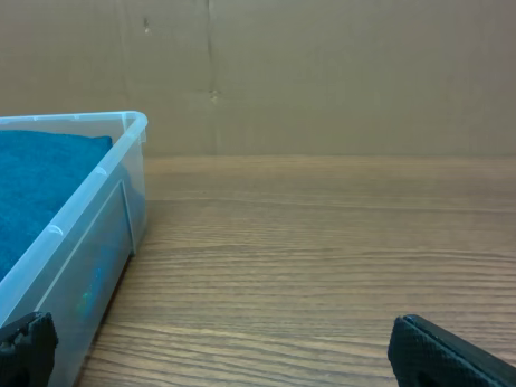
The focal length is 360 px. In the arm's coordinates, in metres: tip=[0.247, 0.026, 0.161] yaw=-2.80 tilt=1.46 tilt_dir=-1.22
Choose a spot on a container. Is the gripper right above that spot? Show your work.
Container: pixel (97, 213)
Spot straight below the gripper: below the image
Gap right in the image: about -0.104 m
Gap up in the image: about 0.175 m
Image right, in the arm's axes = (cos(yaw), sin(yaw)) = (cos(-2.80), sin(-2.80)) = (-0.942, -0.335)
Image up, in the arm's axes = (-sin(yaw), cos(yaw)) = (0.335, -0.942)
Move = gap right * image right + gap up * image up = -0.104 * (-0.942, -0.335) + 0.175 * (0.335, -0.942) = (0.157, -0.130) m
Goal = tip + move = (0.247, 0.026) + (0.157, -0.130) = (0.404, -0.104) m
Length of the move = sqrt(0.157^2 + (-0.130)^2) = 0.204 m
Lined up (within 0.02 m)? 0.204 >= 0.02, so no
